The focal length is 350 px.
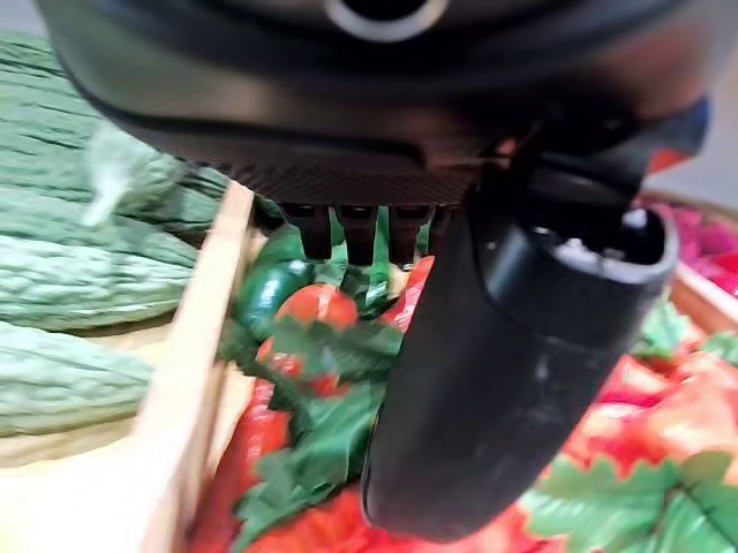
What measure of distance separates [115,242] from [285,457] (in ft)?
0.45

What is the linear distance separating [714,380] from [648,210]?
0.18 metres

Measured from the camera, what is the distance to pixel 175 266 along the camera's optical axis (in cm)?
17.3

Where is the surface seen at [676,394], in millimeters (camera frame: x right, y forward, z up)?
(126, 153, -45)

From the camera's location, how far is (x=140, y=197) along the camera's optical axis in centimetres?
17.3

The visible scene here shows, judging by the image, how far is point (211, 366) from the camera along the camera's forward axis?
0.13 m

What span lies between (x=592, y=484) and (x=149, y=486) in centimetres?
13.3

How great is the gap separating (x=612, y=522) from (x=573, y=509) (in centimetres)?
1.2

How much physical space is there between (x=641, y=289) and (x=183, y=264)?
188 mm

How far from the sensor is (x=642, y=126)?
0.161ft

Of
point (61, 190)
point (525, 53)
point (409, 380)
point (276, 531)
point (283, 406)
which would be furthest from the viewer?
point (61, 190)

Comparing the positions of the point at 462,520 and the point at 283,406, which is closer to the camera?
the point at 462,520

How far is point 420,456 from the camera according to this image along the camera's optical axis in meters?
0.07

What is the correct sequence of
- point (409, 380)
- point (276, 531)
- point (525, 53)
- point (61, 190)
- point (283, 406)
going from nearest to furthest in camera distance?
1. point (525, 53)
2. point (409, 380)
3. point (276, 531)
4. point (283, 406)
5. point (61, 190)

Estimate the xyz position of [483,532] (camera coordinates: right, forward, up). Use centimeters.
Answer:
(2.8, 10.4, -7.2)

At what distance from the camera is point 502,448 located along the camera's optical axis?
5.9cm

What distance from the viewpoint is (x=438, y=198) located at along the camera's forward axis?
0.08m

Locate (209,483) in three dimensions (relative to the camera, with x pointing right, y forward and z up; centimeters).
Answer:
(-6.0, 11.8, -6.5)

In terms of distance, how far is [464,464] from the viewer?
63 millimetres

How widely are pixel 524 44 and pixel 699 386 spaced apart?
0.19 meters

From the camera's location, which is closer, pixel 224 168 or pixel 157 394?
pixel 224 168

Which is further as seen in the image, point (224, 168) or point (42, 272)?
point (42, 272)

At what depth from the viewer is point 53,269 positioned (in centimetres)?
14.9
